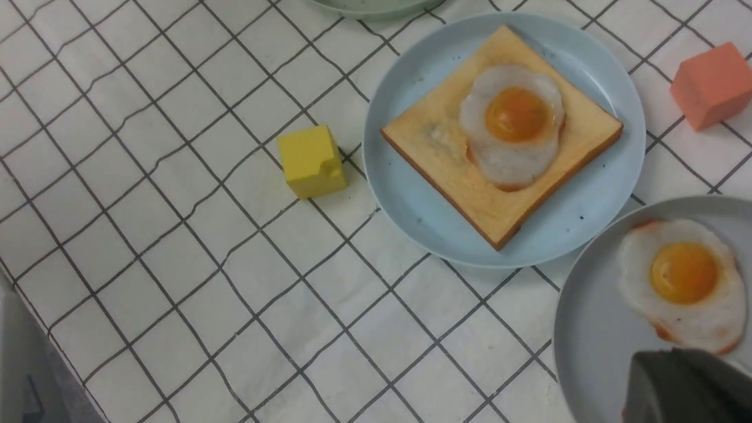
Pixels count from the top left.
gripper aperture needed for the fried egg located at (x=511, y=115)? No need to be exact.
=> 67 millimetres
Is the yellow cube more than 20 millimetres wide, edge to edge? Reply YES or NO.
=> YES
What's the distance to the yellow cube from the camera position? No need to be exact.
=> 419 millimetres
